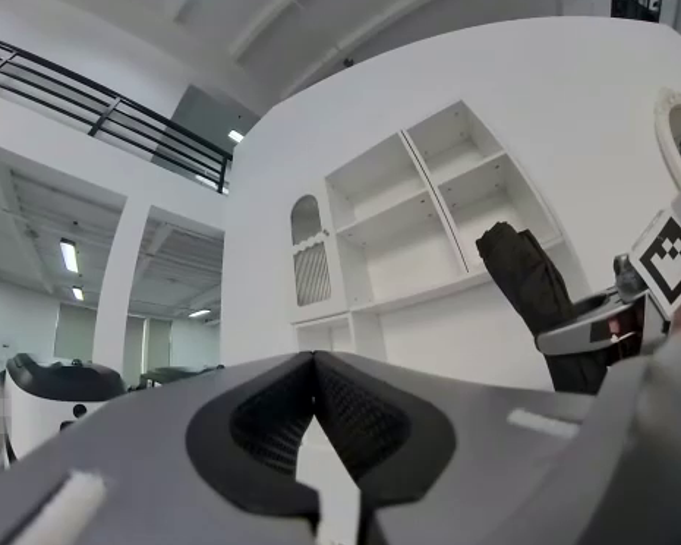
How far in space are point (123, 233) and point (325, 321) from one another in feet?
5.517

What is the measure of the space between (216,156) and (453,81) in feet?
10.141

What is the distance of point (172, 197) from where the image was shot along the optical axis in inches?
63.21

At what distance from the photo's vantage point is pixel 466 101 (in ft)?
2.154

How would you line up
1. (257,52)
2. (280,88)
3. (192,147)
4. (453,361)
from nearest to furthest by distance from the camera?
(453,361) < (192,147) < (257,52) < (280,88)

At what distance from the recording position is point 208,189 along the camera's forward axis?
1.980 metres

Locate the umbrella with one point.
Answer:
(527, 301)

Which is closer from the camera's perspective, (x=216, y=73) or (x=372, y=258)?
(x=372, y=258)

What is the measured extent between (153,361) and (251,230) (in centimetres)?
587.9

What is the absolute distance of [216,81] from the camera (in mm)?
2548

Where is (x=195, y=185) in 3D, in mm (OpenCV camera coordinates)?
(-1462, -865, 1845)

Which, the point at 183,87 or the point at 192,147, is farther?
the point at 183,87

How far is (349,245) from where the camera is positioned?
953mm

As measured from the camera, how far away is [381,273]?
3.326 feet

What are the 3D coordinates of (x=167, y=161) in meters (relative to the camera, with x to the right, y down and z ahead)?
(-1.899, -1.194, 1.822)

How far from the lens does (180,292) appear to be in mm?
4015

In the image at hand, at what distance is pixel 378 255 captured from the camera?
40.85 inches

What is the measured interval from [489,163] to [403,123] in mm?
730
